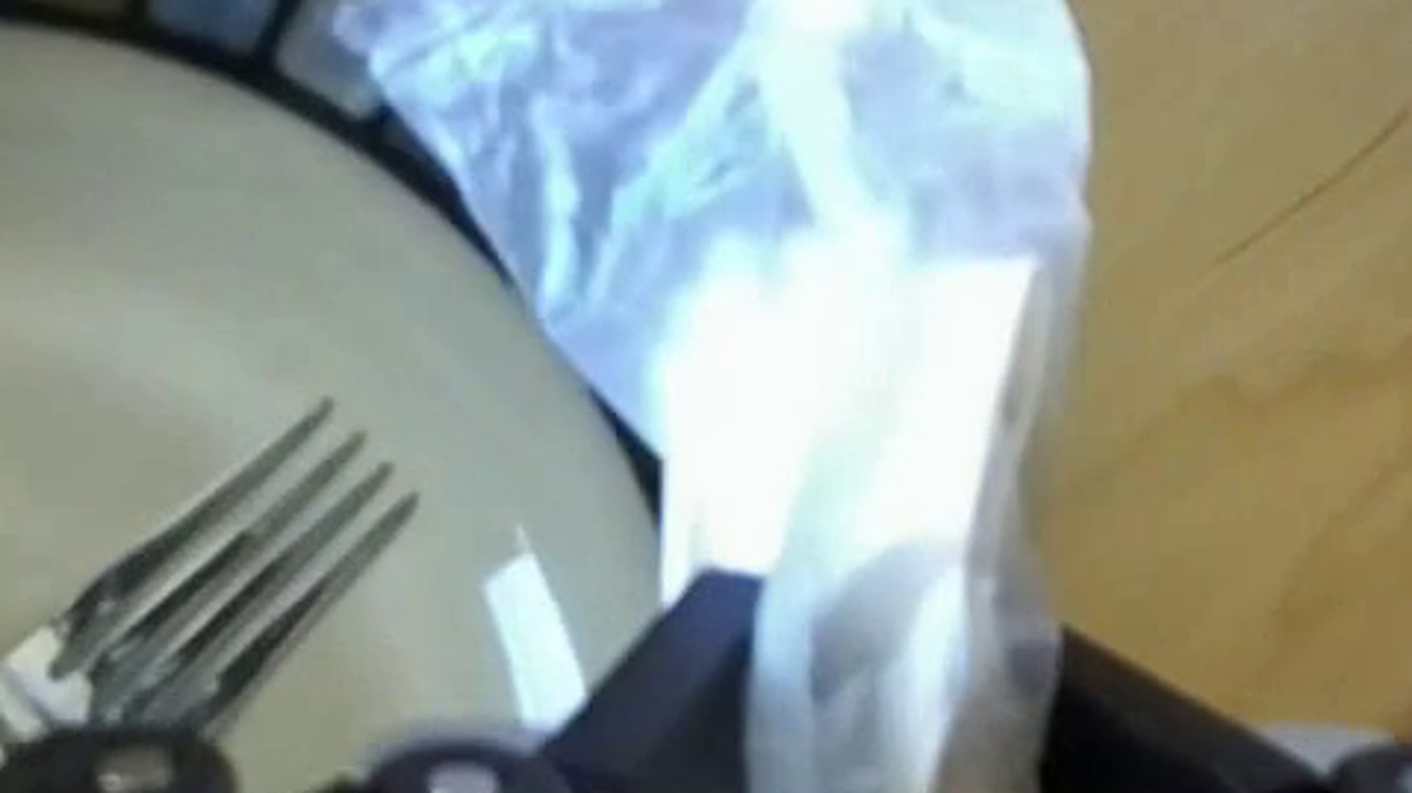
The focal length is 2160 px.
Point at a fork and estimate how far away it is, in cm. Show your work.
Position in the image: (175, 632)
Edge pixels: (107, 568), (235, 714)
Size in pixels = sqrt((235 - 107)**2 + (714 - 568)**2) = 194 px
Actual size ~ 2.3 cm
Depth = focal length * actual size / size in pixels = 2160 * 2.3 / 194 = 25.6 cm
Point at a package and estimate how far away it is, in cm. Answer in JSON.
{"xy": [723, 63], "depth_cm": 17.4}
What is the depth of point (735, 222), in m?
0.170
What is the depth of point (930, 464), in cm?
15.2
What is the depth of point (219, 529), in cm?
25.9
